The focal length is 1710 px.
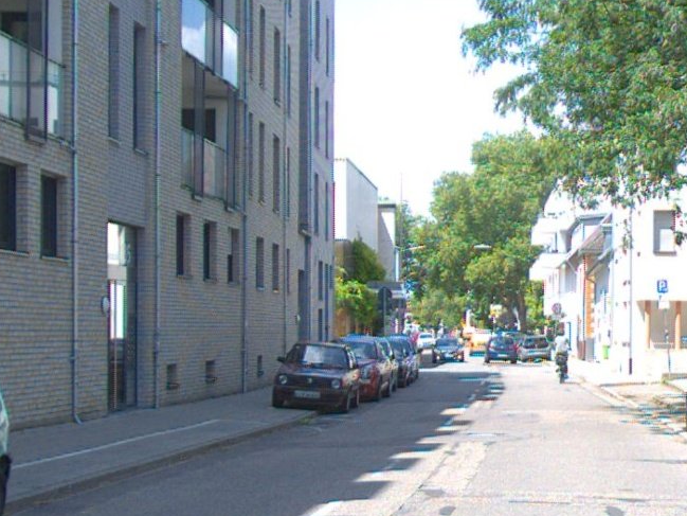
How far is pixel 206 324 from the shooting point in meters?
38.5

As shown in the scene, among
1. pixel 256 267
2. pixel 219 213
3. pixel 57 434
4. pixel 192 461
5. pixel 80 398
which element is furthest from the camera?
pixel 256 267

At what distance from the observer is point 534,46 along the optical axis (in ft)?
122

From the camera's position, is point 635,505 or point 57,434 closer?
point 635,505

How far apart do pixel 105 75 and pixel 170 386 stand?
284 inches

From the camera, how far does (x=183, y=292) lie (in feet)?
119

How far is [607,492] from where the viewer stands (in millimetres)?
17030

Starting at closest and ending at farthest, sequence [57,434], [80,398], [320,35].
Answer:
1. [57,434]
2. [80,398]
3. [320,35]

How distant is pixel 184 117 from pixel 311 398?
243 inches

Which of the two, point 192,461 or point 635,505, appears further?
point 192,461

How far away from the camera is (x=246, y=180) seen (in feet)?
141

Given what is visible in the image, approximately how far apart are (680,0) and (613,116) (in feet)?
7.86

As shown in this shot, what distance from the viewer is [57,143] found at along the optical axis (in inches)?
1092

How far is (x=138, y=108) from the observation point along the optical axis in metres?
33.7

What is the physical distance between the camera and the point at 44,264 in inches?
1062

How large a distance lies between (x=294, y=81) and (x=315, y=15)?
633 cm

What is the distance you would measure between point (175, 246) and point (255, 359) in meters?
9.52

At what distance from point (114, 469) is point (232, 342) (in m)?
20.7

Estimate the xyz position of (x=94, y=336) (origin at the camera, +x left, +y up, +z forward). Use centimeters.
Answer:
(411, -128, 2978)

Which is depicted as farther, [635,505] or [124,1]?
[124,1]

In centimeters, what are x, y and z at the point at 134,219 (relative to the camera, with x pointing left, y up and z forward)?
(378, 66, 3276)

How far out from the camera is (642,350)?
63861mm

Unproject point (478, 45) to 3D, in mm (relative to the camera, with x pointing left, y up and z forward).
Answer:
(-2867, 4289, 36387)
